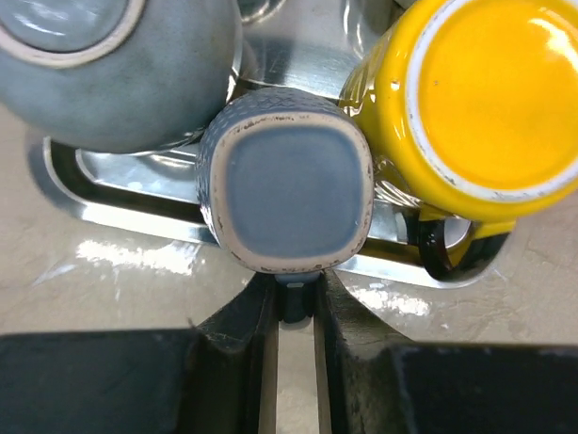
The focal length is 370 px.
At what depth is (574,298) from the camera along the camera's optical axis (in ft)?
0.68

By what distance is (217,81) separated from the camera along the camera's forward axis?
13.9 cm

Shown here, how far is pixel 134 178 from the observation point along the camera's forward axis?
0.20 m

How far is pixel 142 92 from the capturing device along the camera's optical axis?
0.12 m

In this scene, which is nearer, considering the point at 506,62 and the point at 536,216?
the point at 506,62

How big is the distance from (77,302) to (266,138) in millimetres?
180

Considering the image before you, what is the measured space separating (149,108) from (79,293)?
0.450 feet

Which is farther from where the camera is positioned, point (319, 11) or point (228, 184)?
point (319, 11)

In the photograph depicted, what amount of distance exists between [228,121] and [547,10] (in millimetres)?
101

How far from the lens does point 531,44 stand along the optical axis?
0.11 meters

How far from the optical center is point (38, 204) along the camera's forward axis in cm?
20.6

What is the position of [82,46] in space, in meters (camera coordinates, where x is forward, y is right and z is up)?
(0.112, -0.061, 0.050)

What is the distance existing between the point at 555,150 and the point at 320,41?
129 millimetres

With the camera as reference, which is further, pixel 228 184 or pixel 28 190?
pixel 28 190

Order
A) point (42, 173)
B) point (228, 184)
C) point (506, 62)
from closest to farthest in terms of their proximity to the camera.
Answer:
point (228, 184) → point (506, 62) → point (42, 173)

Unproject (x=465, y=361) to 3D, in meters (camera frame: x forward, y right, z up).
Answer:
(0.032, 0.016, -0.013)

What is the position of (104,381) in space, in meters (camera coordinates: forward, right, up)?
(0.032, -0.016, -0.014)

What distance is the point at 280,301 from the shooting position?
0.12 metres

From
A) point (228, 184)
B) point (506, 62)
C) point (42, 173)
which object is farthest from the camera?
point (42, 173)

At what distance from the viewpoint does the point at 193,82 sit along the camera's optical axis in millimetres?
128

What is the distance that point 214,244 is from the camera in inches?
7.99

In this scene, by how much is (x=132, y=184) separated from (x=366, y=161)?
0.499 feet

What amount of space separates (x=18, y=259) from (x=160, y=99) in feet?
0.50
